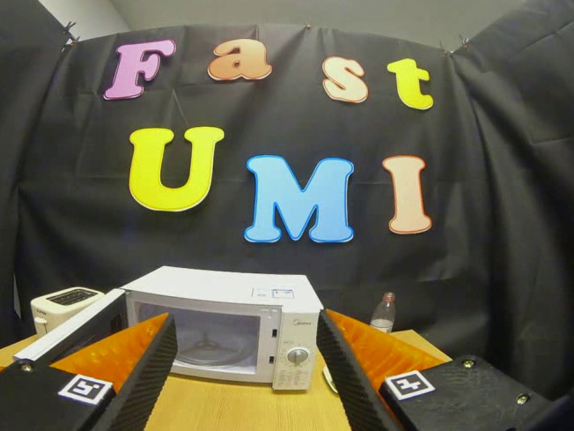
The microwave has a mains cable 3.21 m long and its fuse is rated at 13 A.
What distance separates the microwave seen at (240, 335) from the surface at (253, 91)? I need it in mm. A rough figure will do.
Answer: 884 millimetres
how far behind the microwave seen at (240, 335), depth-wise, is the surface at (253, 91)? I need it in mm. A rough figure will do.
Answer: 360 millimetres
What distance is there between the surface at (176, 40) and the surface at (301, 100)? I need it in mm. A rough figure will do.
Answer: 628 millimetres
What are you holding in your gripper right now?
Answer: My gripper isn't holding anything; its two fingers are apart with nothing gripped between them.
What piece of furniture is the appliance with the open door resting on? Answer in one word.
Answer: Table
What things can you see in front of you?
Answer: I can see a white microwave with its door open, a pale appliance on the left, a clear bottle, a wooden table, and colourful letters on a black curtain.
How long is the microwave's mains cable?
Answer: The microwave's mains cable is 3.21 m long.
